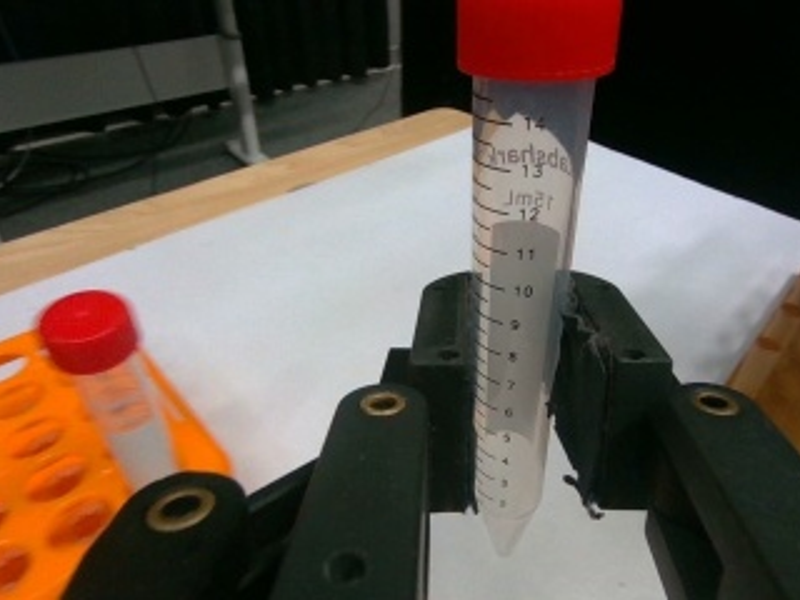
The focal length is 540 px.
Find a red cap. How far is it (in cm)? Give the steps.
Location: (528, 41)
Endpoints: (458, 40), (616, 40)
Span in the image = 616 - 458 = 158 px
Physical span ~ 1.9 cm
Distance = focal length * physical span / span in the image = 540 * 1.9 / 158 = 6.5 cm
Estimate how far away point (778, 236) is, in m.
0.427
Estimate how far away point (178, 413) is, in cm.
20.1
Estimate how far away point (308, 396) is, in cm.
27.1
